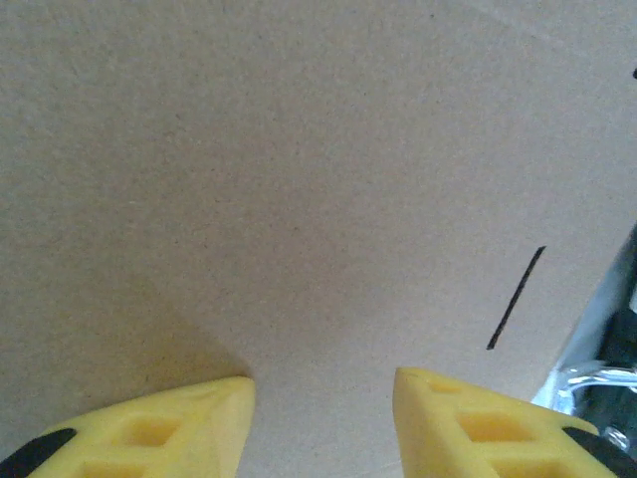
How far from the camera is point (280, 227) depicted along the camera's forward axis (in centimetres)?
7.3

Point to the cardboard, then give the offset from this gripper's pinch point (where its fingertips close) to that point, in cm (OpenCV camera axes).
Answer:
(299,179), offset (-0.3, -4.6, -2.2)

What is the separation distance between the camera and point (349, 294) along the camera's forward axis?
0.090 meters

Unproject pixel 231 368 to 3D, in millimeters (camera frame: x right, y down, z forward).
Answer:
(-18, 28, 86)

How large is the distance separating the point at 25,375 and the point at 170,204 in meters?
0.039

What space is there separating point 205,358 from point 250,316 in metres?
0.013

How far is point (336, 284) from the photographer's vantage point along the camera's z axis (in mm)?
87

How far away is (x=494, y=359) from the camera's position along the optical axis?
0.147 metres

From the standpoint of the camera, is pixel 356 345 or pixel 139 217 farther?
pixel 356 345

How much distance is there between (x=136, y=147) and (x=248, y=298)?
35 millimetres

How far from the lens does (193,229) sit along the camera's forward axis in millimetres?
67

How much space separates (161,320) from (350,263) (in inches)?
1.57

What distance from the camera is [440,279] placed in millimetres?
106

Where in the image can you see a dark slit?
[515,299]

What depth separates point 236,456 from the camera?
0.087 m

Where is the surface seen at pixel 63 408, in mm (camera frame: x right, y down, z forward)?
(-46, 31, 71)

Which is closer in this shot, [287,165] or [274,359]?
[287,165]

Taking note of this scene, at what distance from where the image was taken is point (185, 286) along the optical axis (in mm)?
71
